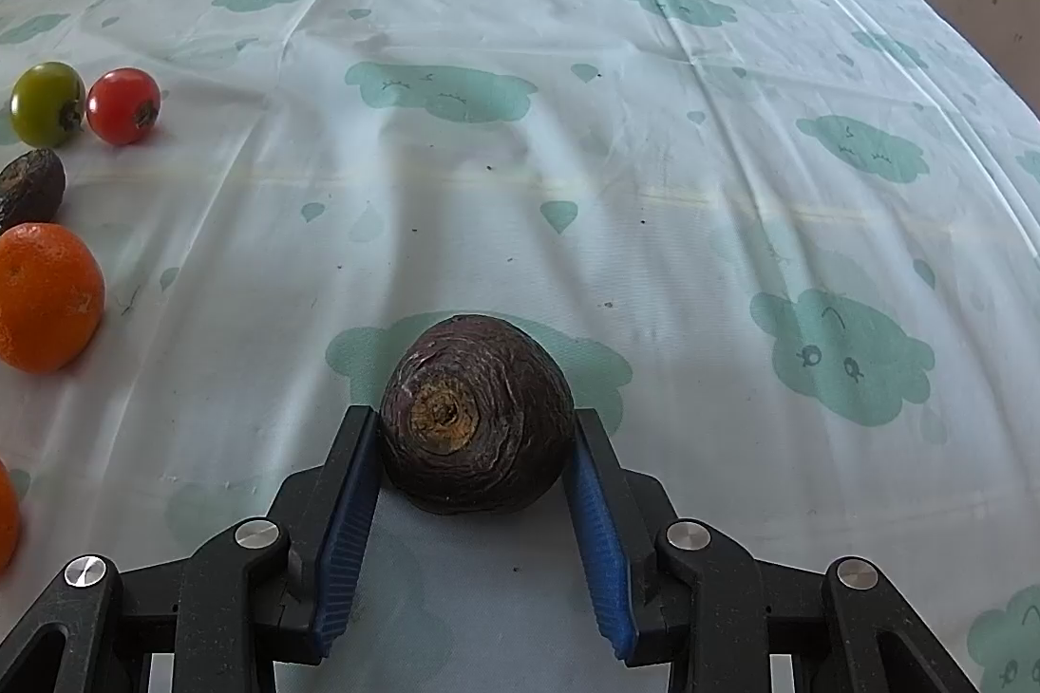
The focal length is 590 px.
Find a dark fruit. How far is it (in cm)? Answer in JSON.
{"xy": [474, 402], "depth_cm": 10.6}
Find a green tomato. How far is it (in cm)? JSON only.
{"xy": [47, 94], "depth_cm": 18.3}
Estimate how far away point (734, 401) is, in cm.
13.4
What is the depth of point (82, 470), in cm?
11.7
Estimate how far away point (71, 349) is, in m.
0.129
